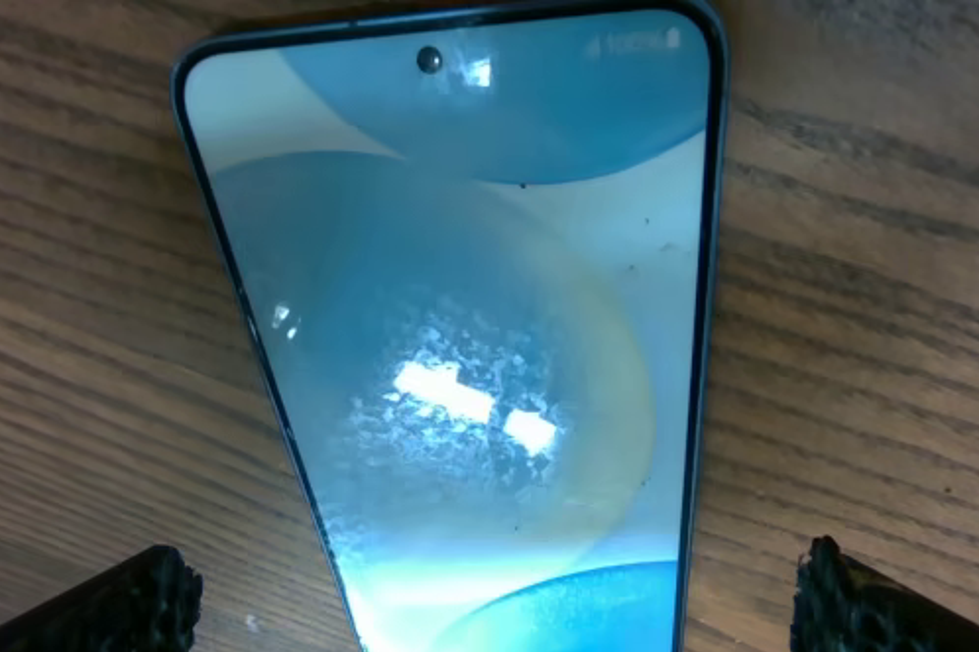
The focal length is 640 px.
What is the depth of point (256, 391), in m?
0.126
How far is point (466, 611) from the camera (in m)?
0.142
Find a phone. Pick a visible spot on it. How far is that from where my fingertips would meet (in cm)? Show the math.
Where the fingertips would meet: at (494, 580), depth ≈ 9.5 cm
Phone: at (457, 160), depth ≈ 9.0 cm
Ahead = object depth - fingertip depth = 9.0 - 9.5 = -0.5 cm
Right of the fingertips ≈ -0.5 cm
Down from the fingertips ≈ -6.1 cm
Distance = √(ahead² + right² + down²) = √((-0.5)² + (-0.5)² + (-6.1)²) = 6.1 cm
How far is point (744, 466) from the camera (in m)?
0.126
